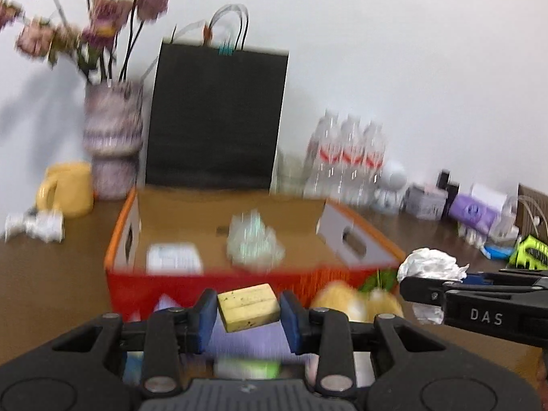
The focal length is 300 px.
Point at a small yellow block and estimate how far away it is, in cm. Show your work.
Position in the image: (248, 307)
Endpoints: (220, 314), (277, 301)
Size in pixels = sqrt((277 - 220)**2 + (314 - 301)**2) = 58 px
Real size ~ 2.7 cm
Distance from the camera = focal length * real size / size in pixels = 300 * 2.7 / 58 = 14.0 cm
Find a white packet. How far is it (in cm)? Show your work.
Position in the image: (172, 259)
Endpoints: (146, 259), (200, 259)
Size in pixels = 200 - 146 = 54 px
Real size ~ 6.2 cm
Distance from the camera = focal length * real size / size in pixels = 300 * 6.2 / 54 = 34.4 cm
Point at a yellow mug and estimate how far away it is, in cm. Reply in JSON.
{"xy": [65, 188], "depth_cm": 46.1}
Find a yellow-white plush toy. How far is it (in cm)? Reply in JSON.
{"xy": [351, 305], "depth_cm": 26.1}
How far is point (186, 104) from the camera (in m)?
0.538
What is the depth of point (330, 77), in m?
0.652
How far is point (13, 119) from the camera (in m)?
0.571
